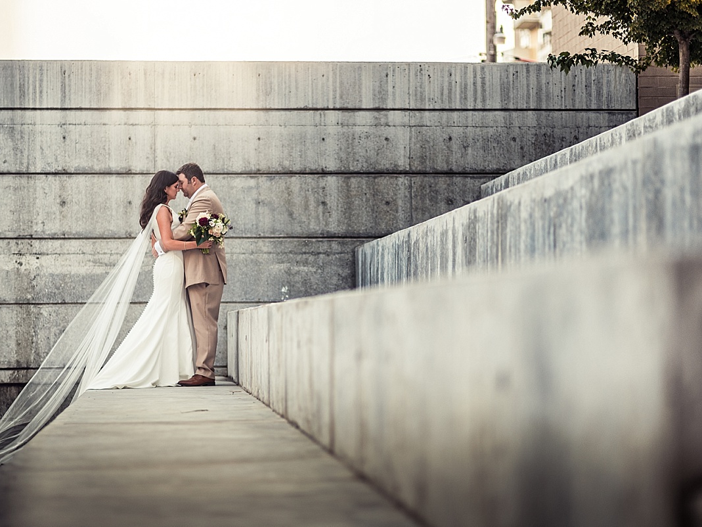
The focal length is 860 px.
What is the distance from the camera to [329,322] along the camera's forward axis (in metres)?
3.39

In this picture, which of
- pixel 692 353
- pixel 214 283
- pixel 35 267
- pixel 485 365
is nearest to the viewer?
pixel 692 353

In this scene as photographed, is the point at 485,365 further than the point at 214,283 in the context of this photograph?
No

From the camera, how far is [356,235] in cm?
1182

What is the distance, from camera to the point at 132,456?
350 centimetres

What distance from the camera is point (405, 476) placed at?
2437 millimetres

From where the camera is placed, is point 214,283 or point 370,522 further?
point 214,283

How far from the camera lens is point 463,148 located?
12.0m

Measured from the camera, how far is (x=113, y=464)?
3.27 m

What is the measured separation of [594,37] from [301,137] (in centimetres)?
646

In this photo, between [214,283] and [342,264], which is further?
[342,264]

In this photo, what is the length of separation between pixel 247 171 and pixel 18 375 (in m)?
4.06

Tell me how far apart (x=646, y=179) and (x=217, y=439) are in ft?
7.33

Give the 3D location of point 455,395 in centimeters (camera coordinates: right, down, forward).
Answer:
(24, 31, 202)

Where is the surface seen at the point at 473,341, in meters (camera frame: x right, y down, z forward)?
(0.27, 0.17, 1.90)

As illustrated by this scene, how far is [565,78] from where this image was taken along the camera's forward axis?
12031 millimetres

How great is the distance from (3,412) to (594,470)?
11.0m

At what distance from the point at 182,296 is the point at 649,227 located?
5.81 m

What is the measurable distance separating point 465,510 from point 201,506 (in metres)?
0.86

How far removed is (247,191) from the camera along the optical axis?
11744mm

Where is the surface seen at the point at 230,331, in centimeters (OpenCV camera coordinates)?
(-137, 77, 978)

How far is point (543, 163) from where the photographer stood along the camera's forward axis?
29.2 feet

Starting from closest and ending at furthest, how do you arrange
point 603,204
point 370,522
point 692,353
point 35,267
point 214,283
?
1. point 692,353
2. point 370,522
3. point 603,204
4. point 214,283
5. point 35,267
